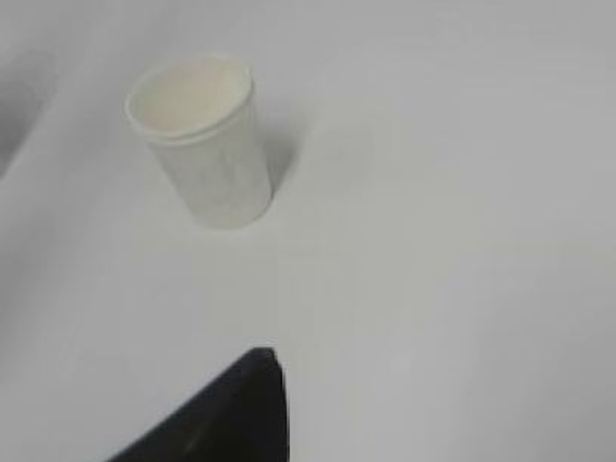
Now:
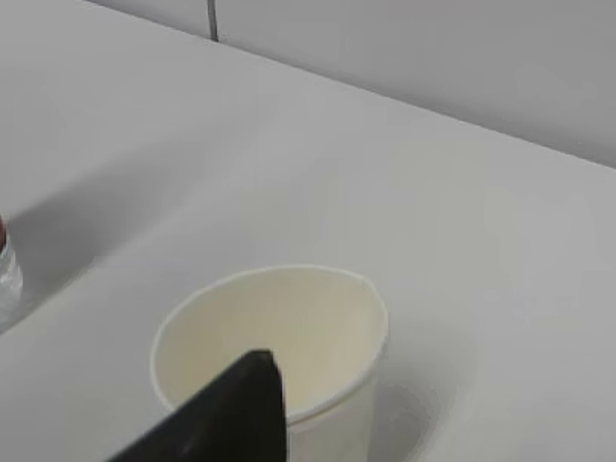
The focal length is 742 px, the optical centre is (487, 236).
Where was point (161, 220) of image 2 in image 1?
[53, 91]
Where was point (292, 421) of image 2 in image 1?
[218, 126]
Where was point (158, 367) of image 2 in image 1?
[133, 125]
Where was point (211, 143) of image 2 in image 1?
[57, 31]
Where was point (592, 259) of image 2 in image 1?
[366, 35]
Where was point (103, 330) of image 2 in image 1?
[58, 162]
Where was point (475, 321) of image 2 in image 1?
[302, 91]
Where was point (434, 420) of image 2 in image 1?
[296, 146]
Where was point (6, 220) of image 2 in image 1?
out of view
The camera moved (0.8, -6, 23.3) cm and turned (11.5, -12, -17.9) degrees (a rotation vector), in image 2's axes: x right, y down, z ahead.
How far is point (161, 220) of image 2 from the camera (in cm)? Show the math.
Same point in image 1: (53, 91)
Lens distortion: small
Without the rotation = (53, 91) rotated by (-11.5, 12, 17.9) degrees = (284, 157)
Parallax in x = 284 - 161 = 123 px
Pixels from centre = 284 - 487 = -203 px
Depth = (focal length · move right - pixels from centre · move ahead) / parallax = (742 · 0.8 - (-203) · 23.3) / 123 = (593.6 - (-4729.9)) / 123 = 5323.5 / 123 = 43.3 cm
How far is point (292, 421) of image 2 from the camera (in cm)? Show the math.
Same point in image 1: (218, 126)
Lens distortion: small
Without the rotation = (218, 126) rotated by (-11.5, 12, 17.9) degrees = (406, 227)
Parallax in y = 227 - 421 = -194 px
Pixels from centre = 227 - 236 = -9 px
Depth = (focal length · move down - pixels from centre · move ahead) / parallax = (742 · (-6) - (-9) · 23.3) / (-194) = (-4452 - (-209.7)) / (-194) = -4242.3 / (-194) = 21.9 cm
